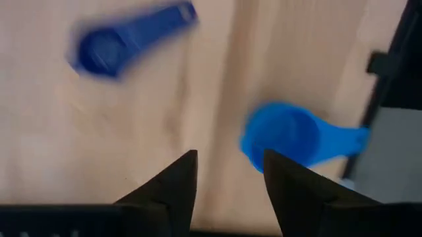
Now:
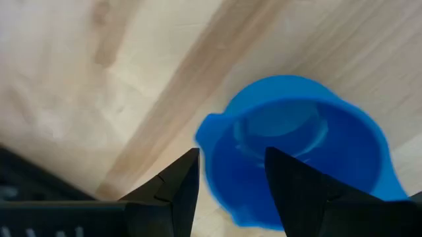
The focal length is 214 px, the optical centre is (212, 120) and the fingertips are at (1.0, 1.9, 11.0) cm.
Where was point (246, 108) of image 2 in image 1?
[256, 130]
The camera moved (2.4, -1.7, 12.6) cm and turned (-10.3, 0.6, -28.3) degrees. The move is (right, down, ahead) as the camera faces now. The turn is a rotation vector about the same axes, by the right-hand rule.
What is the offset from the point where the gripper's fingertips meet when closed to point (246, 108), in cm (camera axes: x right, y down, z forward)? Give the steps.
Match in image 1: (256, 130)
Lens distortion: small
Without the rotation = (256, 130) rotated by (10.3, -0.6, 28.3) degrees = (253, 112)
Disparity in x = 253 - 246 = 7 px, too small to triangulate
Depth by eye ~ 9.0 cm
Right of the camera = (x - centre x) * depth / focal length = (246 - 212) * 9.0 / 214 = 1.4 cm
Down from the camera = (y - centre y) * depth / focal length = (108 - 120) * 9.0 / 214 = -0.5 cm
From the fingertips = (right, down, depth) - fingertips = (1.4, -0.5, 9.0) - (1.0, 1.9, 11.0) = (0.4, -2.4, -2.0) cm
Would closing now pinch that exact spot? no
